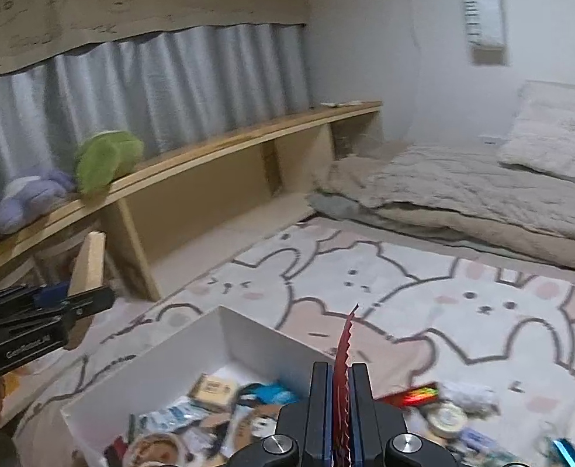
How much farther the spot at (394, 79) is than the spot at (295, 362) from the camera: 0.78 meters.
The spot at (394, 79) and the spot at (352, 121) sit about 0.25 meters from each other.
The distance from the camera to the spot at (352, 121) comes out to 1.42 meters.
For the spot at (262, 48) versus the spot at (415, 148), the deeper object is the spot at (262, 48).
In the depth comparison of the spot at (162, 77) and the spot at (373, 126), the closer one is the spot at (162, 77).
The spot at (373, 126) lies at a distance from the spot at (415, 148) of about 0.42 meters.
